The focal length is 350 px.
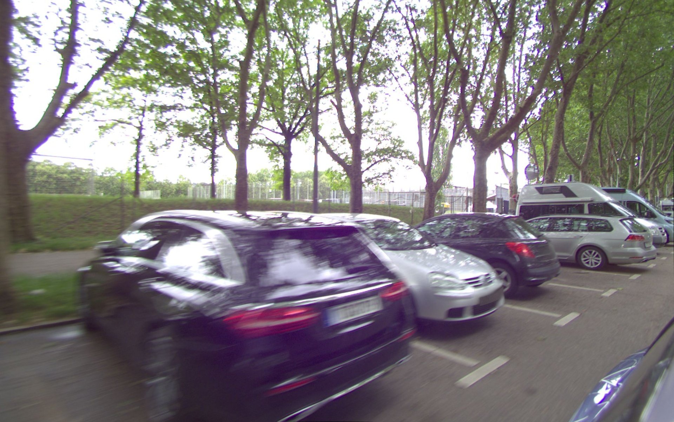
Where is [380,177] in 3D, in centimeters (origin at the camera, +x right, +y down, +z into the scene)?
(478, -287, 3487)

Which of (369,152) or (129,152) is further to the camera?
(369,152)

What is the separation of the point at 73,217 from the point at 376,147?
26.4m

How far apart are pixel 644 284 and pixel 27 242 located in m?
15.5

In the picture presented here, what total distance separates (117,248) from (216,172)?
67.3 feet

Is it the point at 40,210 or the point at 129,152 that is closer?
the point at 40,210

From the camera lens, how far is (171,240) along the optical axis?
3.00 m

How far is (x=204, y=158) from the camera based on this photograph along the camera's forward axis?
90.1 ft

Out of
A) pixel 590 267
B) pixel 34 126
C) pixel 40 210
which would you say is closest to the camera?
pixel 590 267

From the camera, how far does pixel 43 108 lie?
11.1 metres

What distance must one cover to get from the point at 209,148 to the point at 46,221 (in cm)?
1117

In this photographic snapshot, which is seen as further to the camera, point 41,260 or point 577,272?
point 41,260

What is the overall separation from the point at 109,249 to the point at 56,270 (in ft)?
10.5

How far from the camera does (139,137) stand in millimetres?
22398

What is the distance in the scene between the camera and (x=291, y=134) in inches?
1214

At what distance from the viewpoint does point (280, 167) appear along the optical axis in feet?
98.2

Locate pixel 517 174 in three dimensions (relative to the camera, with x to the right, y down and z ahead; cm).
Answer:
(1715, -290, 3220)

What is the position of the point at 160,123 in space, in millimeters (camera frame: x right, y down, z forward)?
(-10422, -4858, 21125)

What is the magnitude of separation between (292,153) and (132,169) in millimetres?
12670

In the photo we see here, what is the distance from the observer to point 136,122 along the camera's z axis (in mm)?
26864

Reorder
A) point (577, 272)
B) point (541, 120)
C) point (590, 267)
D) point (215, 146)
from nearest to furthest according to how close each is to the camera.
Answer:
point (577, 272) < point (590, 267) < point (215, 146) < point (541, 120)

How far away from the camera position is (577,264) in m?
9.78

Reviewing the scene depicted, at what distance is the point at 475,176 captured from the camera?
13675 mm
